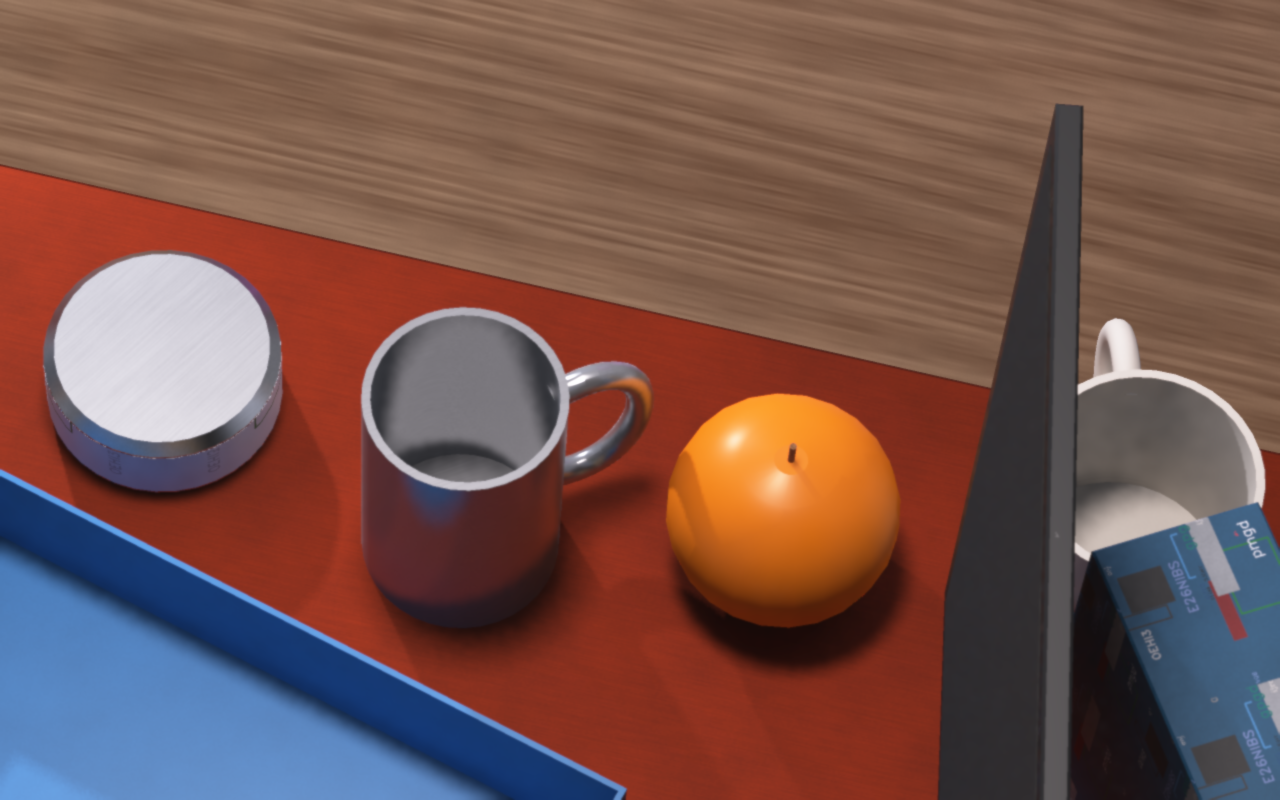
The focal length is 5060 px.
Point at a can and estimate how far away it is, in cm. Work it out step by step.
Location: (163, 370)
Edges: (162, 250), (162, 491)
Size in the image = 491 - 250 = 241 px
True size: about 8.8 cm
Distance = focal length * true size / size in the image = 5060 * 8.8 / 241 = 184.8 cm
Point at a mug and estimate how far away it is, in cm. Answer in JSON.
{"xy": [475, 429], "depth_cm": 181.1}
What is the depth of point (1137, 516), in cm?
183.0
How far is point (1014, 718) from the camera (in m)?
1.412
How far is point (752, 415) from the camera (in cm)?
176.7
